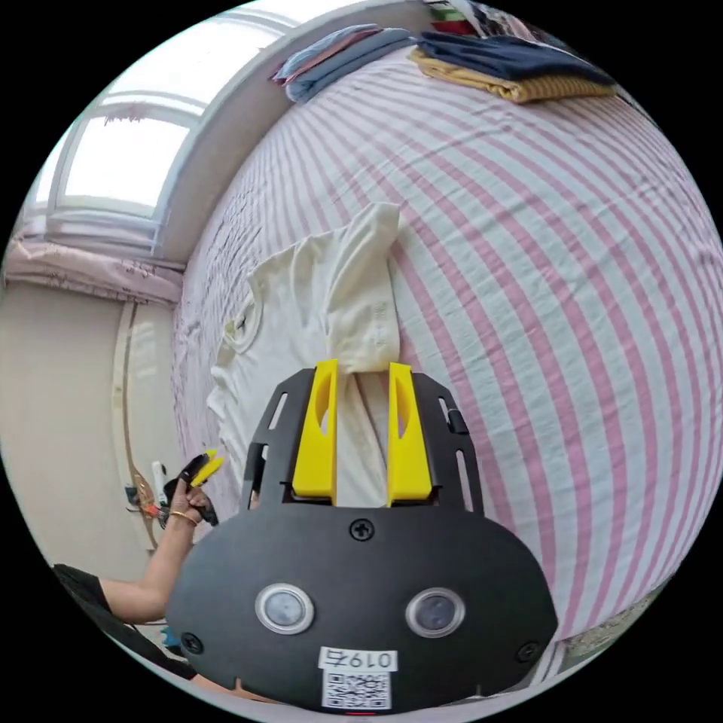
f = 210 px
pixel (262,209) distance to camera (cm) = 43
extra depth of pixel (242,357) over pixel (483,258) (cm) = 27
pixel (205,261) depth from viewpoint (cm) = 81
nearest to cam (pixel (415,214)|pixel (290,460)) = pixel (290,460)
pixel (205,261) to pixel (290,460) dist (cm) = 121
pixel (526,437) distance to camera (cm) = 13
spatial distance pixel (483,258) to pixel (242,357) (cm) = 47
